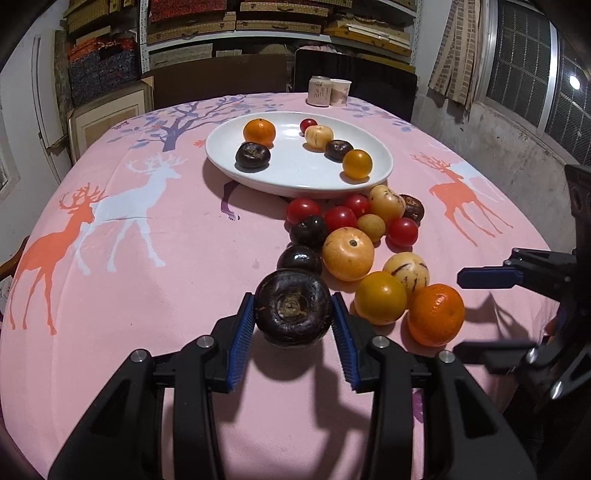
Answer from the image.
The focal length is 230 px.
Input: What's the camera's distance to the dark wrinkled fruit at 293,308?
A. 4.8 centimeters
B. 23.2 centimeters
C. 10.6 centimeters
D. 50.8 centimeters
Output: C.
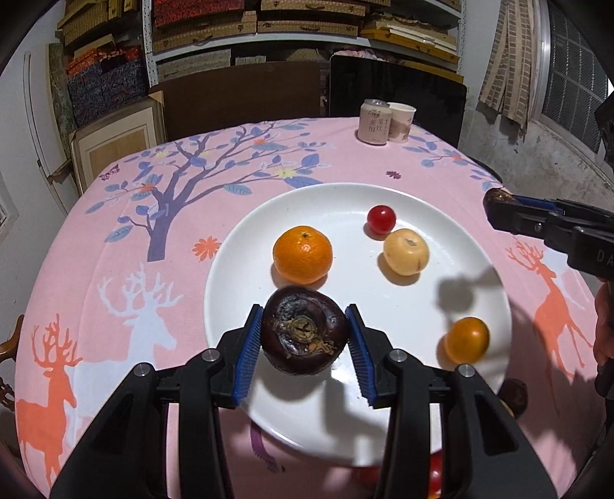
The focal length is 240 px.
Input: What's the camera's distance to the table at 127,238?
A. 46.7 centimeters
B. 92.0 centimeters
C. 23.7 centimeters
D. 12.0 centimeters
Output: C.
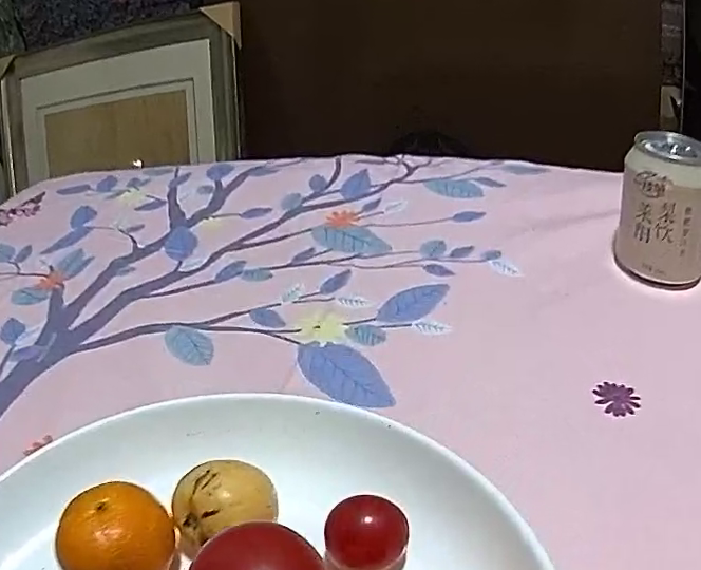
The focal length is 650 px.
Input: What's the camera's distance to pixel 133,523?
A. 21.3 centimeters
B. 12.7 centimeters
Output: A.
